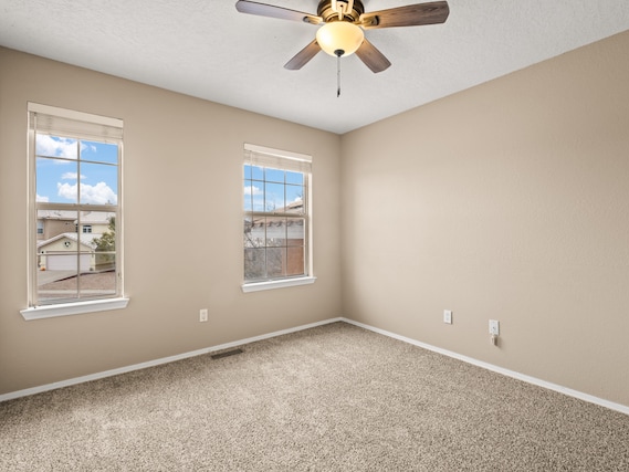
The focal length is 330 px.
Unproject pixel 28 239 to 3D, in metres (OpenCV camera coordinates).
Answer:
(-2.13, 0.02, 2.48)

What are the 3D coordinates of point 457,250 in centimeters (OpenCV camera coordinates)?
(139, 14, 320)

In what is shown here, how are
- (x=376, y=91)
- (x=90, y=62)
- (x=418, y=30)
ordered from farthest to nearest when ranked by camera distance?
(x=376, y=91), (x=90, y=62), (x=418, y=30)

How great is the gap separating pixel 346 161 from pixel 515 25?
2.46m

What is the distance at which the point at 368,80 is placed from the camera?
2.89 m

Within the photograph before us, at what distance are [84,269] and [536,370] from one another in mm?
3783

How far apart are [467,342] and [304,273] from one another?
6.62 feet

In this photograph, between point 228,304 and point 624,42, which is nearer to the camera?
point 624,42

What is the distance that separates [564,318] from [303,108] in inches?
120

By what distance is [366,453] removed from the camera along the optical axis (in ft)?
5.97

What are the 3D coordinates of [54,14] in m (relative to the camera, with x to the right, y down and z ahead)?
(-1.61, -1.37, 2.06)

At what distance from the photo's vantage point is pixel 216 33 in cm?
224

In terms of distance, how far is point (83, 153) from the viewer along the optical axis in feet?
9.03

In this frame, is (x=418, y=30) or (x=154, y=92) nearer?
(x=418, y=30)

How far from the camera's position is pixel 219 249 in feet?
11.3

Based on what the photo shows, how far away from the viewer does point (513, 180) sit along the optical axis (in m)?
2.77

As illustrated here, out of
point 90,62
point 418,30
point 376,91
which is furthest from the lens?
point 376,91

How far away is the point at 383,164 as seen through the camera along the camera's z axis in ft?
12.8

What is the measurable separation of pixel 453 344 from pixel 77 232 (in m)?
3.51

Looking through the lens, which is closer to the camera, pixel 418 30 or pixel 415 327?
pixel 418 30

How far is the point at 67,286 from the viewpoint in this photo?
2.69 meters

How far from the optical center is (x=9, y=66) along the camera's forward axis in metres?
2.41

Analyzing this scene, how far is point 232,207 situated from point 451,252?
2291 mm
